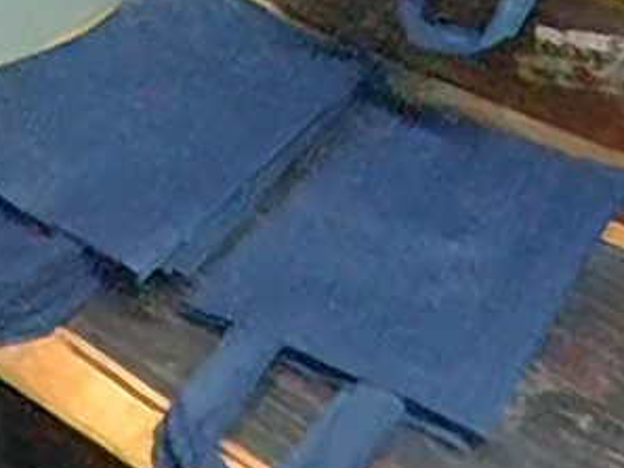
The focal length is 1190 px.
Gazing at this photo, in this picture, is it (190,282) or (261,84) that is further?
(261,84)

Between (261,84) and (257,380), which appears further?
(261,84)

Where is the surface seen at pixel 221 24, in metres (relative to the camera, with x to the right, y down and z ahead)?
(-0.095, -0.221, 1.238)

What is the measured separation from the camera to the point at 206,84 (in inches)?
46.41

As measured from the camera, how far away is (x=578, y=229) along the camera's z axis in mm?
1020

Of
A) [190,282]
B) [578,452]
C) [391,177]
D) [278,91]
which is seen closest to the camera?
[578,452]

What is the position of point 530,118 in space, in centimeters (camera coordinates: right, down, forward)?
(20.7, -10.9, 112.5)

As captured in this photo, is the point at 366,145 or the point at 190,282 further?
the point at 366,145

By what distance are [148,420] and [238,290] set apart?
14.0 cm

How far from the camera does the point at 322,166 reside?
107.1 centimetres

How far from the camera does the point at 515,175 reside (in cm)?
106.1

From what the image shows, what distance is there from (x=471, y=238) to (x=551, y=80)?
20.7 cm

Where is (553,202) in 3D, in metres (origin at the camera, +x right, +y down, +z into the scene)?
(0.209, -0.027, 1.030)

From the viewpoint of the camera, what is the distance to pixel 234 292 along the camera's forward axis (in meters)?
0.93

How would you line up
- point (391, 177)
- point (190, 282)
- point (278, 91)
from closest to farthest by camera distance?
point (190, 282), point (391, 177), point (278, 91)

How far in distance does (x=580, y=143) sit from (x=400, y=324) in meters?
0.31

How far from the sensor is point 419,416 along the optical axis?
2.786 feet

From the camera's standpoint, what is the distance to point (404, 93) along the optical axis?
117.8 centimetres

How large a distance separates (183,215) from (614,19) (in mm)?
413

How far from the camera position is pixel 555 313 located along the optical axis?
936 millimetres

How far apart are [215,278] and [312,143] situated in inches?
8.25

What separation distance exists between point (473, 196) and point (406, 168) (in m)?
0.07

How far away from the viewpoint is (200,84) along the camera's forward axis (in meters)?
1.18
